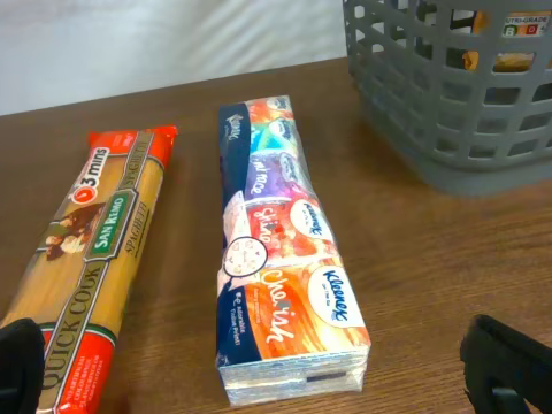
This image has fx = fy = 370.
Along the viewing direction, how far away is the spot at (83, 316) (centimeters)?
Relative to the camera, the spot at (83, 316) sits at a depth of 22.2 cm.
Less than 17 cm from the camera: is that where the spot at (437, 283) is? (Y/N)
N
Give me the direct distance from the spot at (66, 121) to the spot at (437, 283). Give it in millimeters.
The direct distance between the spot at (66, 121) and the spot at (437, 283) works out to 502 mm.
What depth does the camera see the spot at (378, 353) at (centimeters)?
Along the camera's viewing axis, the spot at (378, 353) is 22.3 cm out.
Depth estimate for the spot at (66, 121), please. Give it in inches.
The estimated depth of the spot at (66, 121) from the camera is 20.0 in.
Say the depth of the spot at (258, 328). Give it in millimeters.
From the viewpoint of this photo, the spot at (258, 328) is 182 mm away.
